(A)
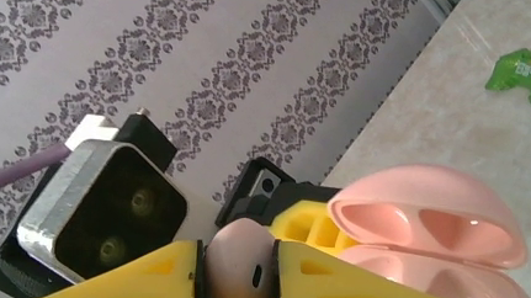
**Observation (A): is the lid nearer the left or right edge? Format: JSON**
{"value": "right"}

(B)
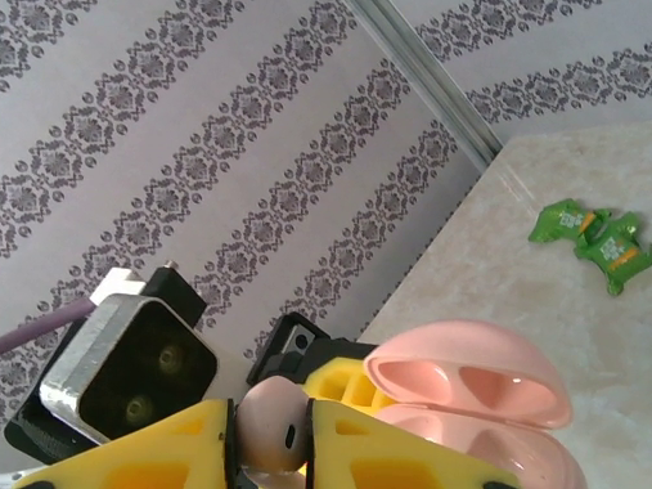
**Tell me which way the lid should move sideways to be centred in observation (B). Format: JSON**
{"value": "left"}

